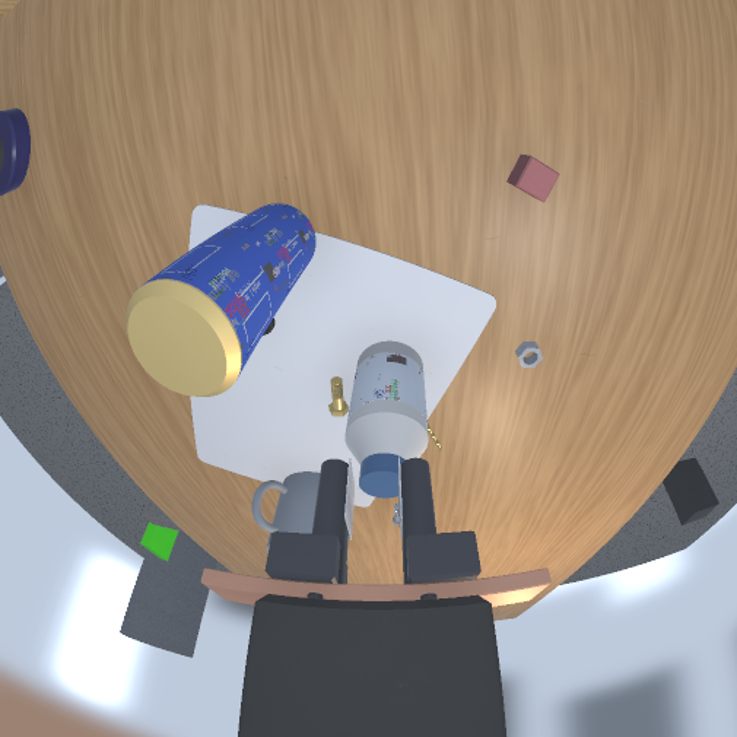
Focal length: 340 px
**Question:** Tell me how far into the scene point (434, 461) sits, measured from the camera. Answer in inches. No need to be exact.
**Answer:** The depth is 14 inches.

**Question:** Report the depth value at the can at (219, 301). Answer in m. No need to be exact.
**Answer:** It's 0.11 metres away.

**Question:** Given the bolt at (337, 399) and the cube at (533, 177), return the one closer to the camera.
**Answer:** The cube is the nearer one.

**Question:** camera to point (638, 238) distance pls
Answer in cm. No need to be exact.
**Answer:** Its depth is about 18 centimetres.

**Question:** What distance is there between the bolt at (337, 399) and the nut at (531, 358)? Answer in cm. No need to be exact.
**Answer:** It's about 17 centimetres.

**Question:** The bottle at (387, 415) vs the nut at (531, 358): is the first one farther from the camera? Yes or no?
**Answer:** No

